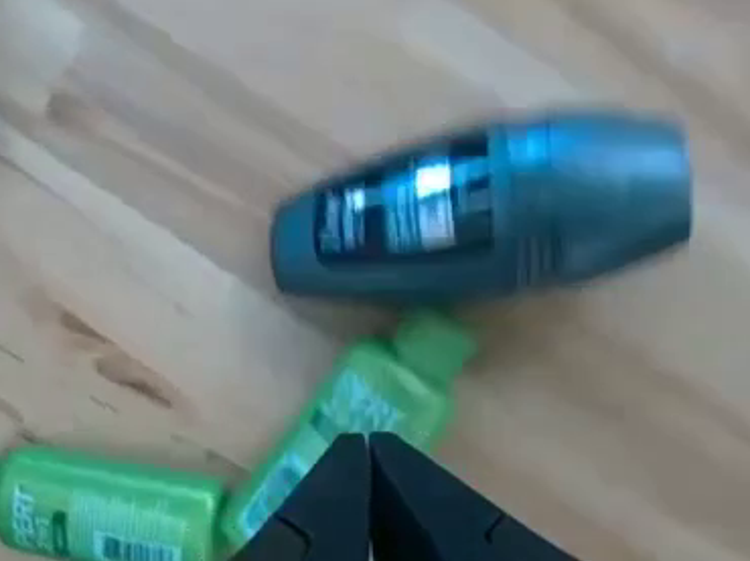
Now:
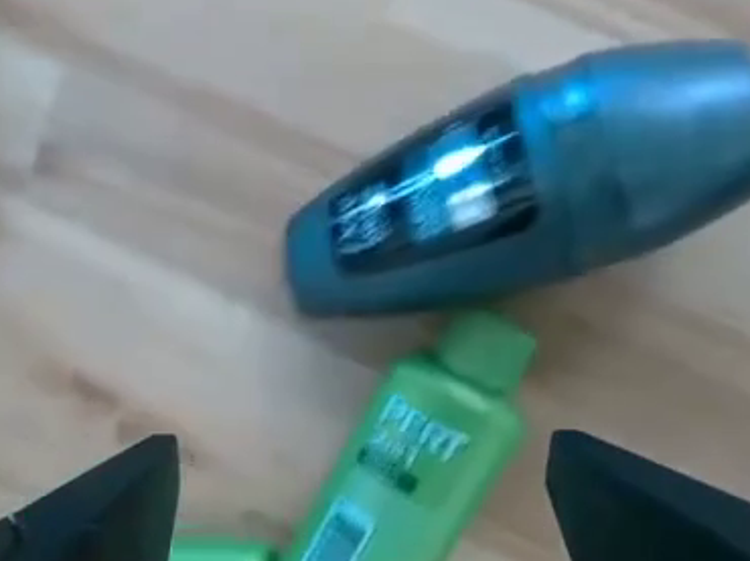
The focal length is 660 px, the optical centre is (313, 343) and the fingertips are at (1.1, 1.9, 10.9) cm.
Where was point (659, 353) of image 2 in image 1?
[579, 367]
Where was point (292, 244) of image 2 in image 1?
[279, 227]
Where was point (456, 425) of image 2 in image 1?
[398, 403]
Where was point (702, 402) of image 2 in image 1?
[607, 412]
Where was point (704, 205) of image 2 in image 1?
[626, 255]
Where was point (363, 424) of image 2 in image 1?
[320, 391]
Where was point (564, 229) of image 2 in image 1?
[512, 258]
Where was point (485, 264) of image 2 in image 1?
[444, 274]
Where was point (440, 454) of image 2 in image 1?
[381, 425]
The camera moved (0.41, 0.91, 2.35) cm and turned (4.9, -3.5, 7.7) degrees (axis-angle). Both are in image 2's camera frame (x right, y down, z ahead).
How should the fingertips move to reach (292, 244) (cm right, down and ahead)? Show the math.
Same point in image 1: (279, 227)
Lens distortion: small
Without the rotation = (279, 227) rotated by (-4.9, 3.5, -7.7) degrees = (308, 287)
Shift in y = 287 − 244 = 43 px
Pixels from centre = 287 − 343 = -56 px
Depth = (focal length × move down − pixels from centre × move ahead) ÷ shift = (660 × 0.91 − (-56) × 2.35) ÷ 43 = (600.6 − (-131.6)) ÷ 43 = 732.2 ÷ 43 = 17.0 cm
Right of the camera = (x − centre x) × depth ÷ focal length = (292 − 313) × 17.0 ÷ 660 = -0.5 cm
Down from the camera = (y − centre y) × depth ÷ focal length = (244 − 343) × 17.0 ÷ 660 = -2.5 cm
From the fingertips = (right, down, depth) − fingertips = (-0.5, -2.5, 17.0) − (1.1, 1.9, 10.9) = (-1.6, -4.4, 6.1) cm
Is that point where the fingertips would close? no
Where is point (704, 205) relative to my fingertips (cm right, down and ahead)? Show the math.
Same point in image 1: (626, 255)
Lens distortion: small
Without the rotation = (626, 255) rotated by (-4.9, 3.5, -7.7) degrees = (662, 265)
Shift in y = 265 − 205 = 60 px
Pixels from centre = 265 − 343 = -78 px
Depth = (focal length × move down − pixels from centre × move ahead) ÷ shift = (660 × 0.91 − (-78) × 2.35) ÷ 60 = (600.6 − (-183.3)) ÷ 60 = 783.9 ÷ 60 = 13.1 cm
Right of the camera = (x − centre x) × depth ÷ focal length = (704 − 313) × 13.1 ÷ 660 = 7.8 cm
Down from the camera = (y − centre y) × depth ÷ focal length = (205 − 343) × 13.1 ÷ 660 = -2.7 cm
From the fingertips = (right, down, depth) − fingertips = (7.8, -2.7, 13.1) − (1.1, 1.9, 10.9) = (6.7, -4.6, 2.2) cm
Is that point where the fingertips would close? no
